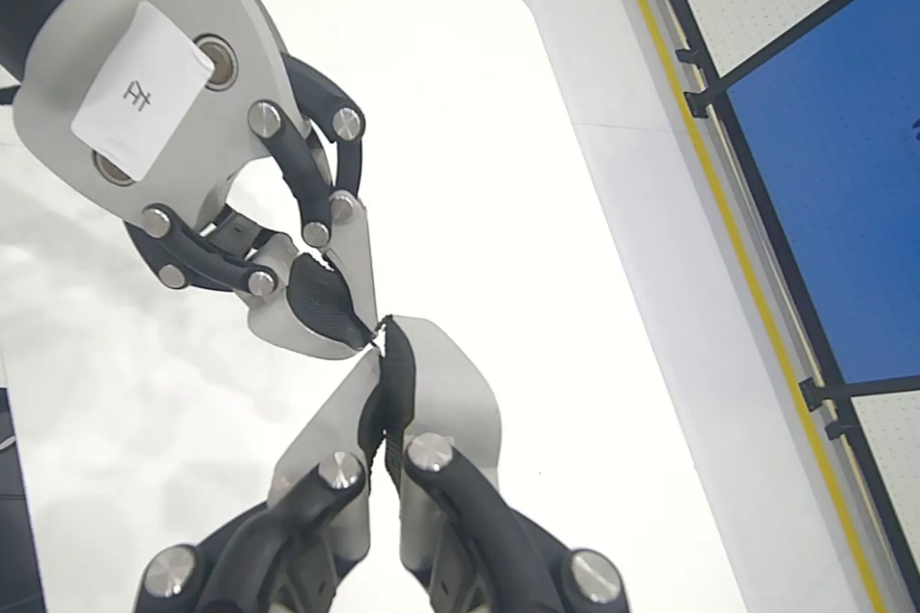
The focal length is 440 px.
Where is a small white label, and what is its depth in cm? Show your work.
Position in the image: (133, 95)
Opposite edges: (99, 153), (182, 31)
Size in pixels = √((182 - 99)² + (153 - 31)²) = 148 px
Physical size ≈ 4.1 cm
Distance = focal length × physical size / size in pixels = 440 × 4.1 / 148 = 12.2 cm
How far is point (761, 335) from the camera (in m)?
1.65
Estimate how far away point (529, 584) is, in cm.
6.4
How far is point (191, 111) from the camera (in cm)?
11.6
